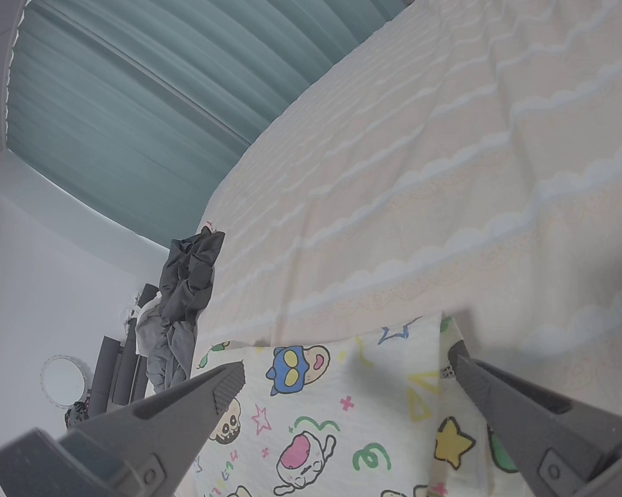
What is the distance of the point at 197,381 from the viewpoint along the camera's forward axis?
0.071 m

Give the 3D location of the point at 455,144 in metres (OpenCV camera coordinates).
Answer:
(0.124, -0.093, 0.164)

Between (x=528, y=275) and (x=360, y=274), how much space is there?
12.4 centimetres

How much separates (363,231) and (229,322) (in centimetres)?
26.4

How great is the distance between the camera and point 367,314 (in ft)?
0.535

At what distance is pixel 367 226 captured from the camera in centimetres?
20.5

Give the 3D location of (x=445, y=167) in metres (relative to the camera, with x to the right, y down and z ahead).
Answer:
(0.111, -0.069, 0.164)

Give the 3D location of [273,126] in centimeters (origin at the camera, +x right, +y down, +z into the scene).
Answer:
(-19.3, -58.8, 103.0)

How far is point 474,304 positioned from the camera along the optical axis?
4.24 inches

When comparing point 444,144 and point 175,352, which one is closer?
point 444,144

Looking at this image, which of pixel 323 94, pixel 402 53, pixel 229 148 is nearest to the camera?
pixel 402 53

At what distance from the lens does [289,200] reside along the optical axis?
0.380 m

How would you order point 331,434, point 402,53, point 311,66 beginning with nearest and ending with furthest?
1. point 331,434
2. point 402,53
3. point 311,66

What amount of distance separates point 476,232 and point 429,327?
0.248 ft

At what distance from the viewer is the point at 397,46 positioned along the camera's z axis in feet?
1.355

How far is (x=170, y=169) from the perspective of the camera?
1.639 m

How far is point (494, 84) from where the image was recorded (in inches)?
5.88

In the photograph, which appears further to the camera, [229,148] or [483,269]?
[229,148]

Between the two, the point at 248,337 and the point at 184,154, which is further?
the point at 184,154

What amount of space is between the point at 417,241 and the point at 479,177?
0.228 ft

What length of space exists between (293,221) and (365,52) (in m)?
0.707

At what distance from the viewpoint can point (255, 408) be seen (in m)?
0.160

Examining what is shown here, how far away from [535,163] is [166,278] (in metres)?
0.713
